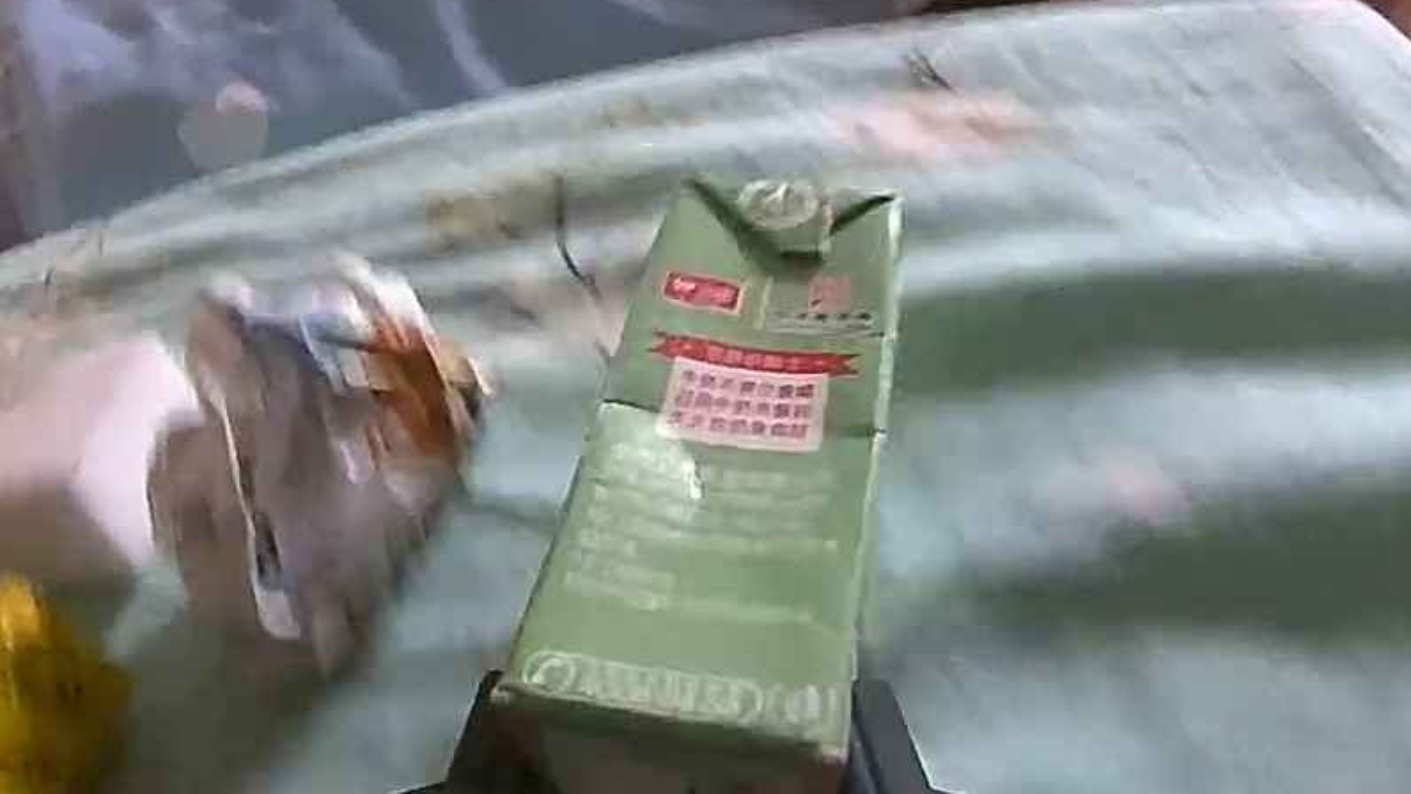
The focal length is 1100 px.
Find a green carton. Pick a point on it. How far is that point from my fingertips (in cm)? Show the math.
Where the fingertips would meet: pixel (682, 726), depth: about 12.9 cm
Green carton: pixel (686, 644), depth: about 10.1 cm
Forward = object depth - fingertip depth = 10.1 - 12.9 = -2.8 cm
Right of the fingertips: about 0.0 cm
Down from the fingertips: about -1.6 cm
Straight-line distance = sqrt(forward^2 + right^2 + down^2) = sqrt((-2.8)^2 + 0.0^2 + (-1.6)^2) = 3.2 cm
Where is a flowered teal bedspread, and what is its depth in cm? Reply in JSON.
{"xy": [1317, 571], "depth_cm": 13.0}
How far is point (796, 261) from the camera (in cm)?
13.6
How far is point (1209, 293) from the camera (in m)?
0.17
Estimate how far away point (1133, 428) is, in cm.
15.7
